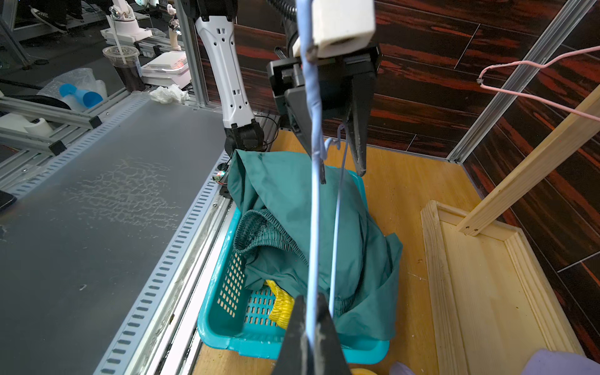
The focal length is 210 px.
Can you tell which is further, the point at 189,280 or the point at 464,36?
the point at 464,36

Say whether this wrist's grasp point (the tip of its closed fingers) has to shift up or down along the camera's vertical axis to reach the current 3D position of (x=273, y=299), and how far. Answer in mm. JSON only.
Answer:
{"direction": "down", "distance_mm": 150}

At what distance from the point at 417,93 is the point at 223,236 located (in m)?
0.739

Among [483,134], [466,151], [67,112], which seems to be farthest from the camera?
[466,151]

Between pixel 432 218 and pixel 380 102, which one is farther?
pixel 380 102

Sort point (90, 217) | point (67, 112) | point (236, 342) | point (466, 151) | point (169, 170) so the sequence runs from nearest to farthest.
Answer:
point (236, 342), point (90, 217), point (169, 170), point (67, 112), point (466, 151)

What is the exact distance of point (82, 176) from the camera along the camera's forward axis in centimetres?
51.8

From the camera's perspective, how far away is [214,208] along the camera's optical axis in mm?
516

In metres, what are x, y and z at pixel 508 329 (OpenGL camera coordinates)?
(0.409, -0.268, -0.419)

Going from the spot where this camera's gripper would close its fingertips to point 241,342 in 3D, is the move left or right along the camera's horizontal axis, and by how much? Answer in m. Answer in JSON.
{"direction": "left", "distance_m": 0.080}

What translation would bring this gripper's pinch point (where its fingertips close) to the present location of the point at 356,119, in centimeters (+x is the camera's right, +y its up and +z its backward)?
(4.7, 10.7, -9.6)

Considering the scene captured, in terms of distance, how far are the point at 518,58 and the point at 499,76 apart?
0.053 metres

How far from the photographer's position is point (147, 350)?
329 mm

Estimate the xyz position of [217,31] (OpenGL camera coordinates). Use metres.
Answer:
(-0.164, 0.273, -0.397)

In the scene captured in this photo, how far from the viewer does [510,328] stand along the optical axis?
16.58 inches

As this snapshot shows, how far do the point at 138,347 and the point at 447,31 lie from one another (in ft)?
3.168

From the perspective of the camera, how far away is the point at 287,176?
0.374 meters

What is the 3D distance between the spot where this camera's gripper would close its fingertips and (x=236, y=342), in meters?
0.234

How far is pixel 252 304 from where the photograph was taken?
1.274 feet

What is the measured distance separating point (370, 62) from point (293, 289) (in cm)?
32.6

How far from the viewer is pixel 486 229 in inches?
22.06

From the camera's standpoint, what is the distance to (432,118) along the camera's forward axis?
77.0cm

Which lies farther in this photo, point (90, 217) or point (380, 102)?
point (380, 102)

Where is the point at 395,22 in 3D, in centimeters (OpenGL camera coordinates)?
(25.8, 43.1, -59.5)

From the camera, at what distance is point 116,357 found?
31.9cm

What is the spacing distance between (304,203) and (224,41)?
0.333m
